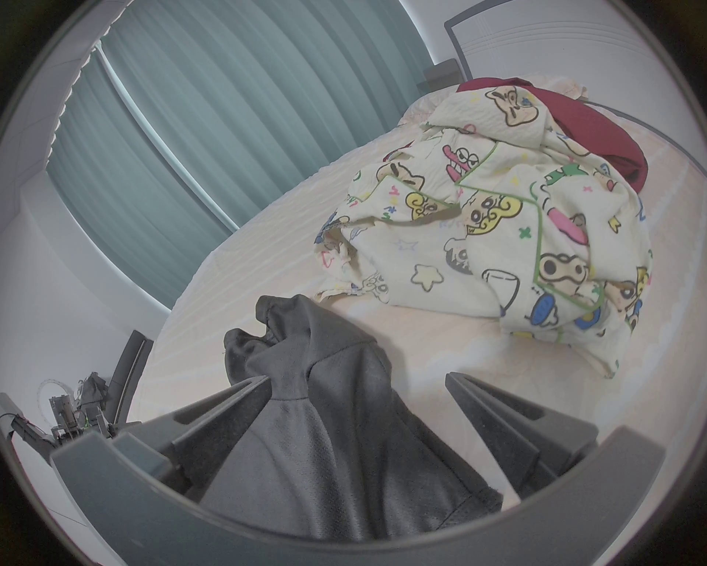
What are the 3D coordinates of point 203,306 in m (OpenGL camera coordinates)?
(-0.452, -0.068, -0.481)

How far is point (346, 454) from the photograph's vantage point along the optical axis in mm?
77

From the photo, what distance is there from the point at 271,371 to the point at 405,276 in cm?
15.1

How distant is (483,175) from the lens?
126 mm

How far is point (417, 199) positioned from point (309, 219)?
1.067 feet

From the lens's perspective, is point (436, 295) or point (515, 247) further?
point (436, 295)

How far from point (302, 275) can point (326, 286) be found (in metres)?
0.090

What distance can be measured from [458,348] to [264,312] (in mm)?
193

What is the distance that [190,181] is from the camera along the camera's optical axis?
3.295 ft

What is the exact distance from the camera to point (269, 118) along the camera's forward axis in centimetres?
88.2

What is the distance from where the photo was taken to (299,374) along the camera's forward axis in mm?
153

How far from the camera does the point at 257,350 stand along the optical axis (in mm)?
191

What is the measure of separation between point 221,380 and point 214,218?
1492mm

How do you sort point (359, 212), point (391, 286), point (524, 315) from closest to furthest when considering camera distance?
point (524, 315) → point (391, 286) → point (359, 212)

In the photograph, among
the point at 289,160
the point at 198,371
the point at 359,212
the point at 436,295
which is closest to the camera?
the point at 436,295

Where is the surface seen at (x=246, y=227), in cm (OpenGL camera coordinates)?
(-57.4, 30.0, -91.8)

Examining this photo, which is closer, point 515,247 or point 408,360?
point 515,247

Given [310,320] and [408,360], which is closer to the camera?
[408,360]

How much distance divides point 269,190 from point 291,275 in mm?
1190

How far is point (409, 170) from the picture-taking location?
0.156 m

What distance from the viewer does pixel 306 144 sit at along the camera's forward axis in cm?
103.2

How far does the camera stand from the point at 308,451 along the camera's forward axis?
0.110m

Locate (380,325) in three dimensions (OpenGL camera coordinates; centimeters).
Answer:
(2.3, -3.6, -16.1)
